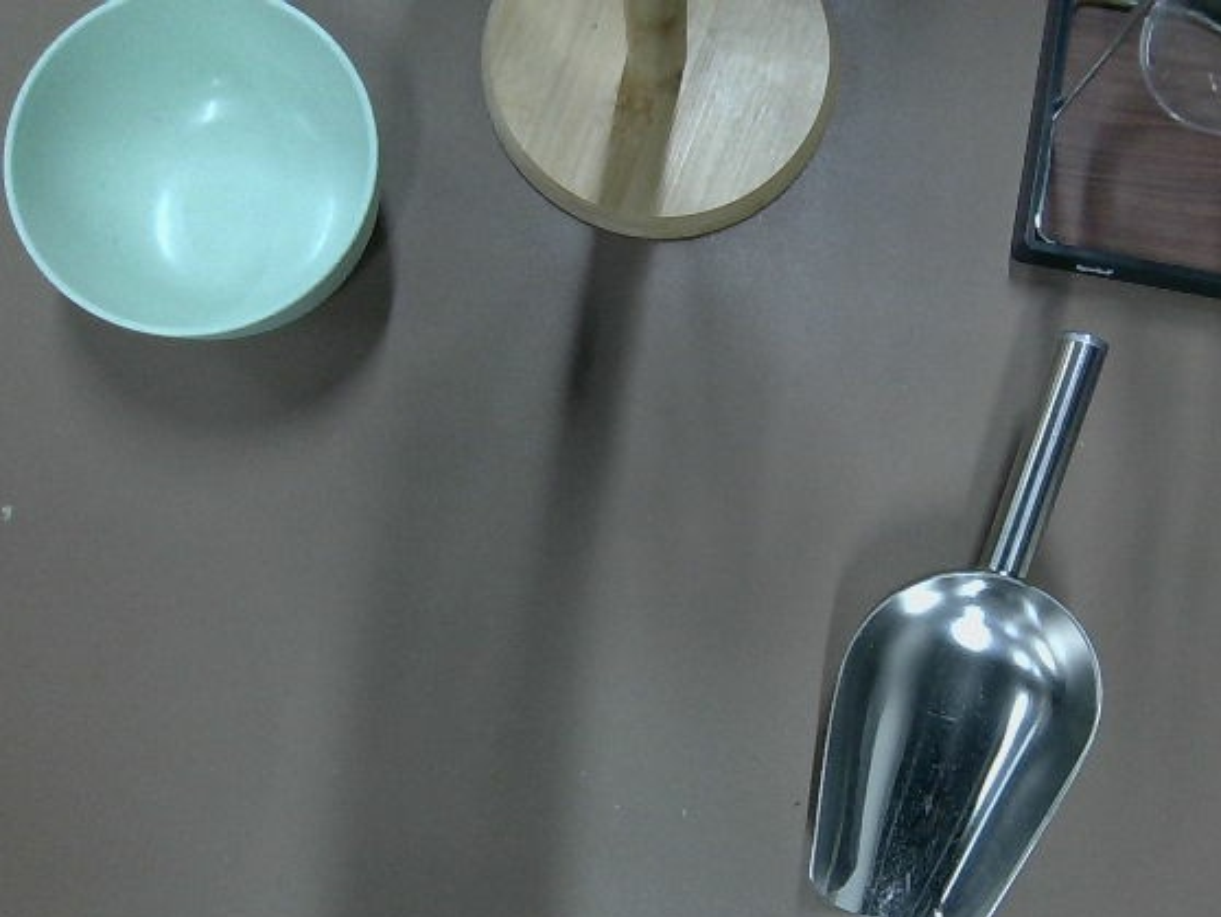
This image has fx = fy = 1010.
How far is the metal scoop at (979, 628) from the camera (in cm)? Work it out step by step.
Physical span ≈ 8.1 cm
Opposite edges: (908, 588), (1100, 698)
Apparent span = √((1100 − 908)² + (698 − 588)²) = 221 px
Distance = focal length × physical span ÷ apparent span = 1010 × 8.1 ÷ 221 = 37.0 cm
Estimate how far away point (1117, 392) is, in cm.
42.7
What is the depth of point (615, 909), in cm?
40.2
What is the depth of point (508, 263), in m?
0.424
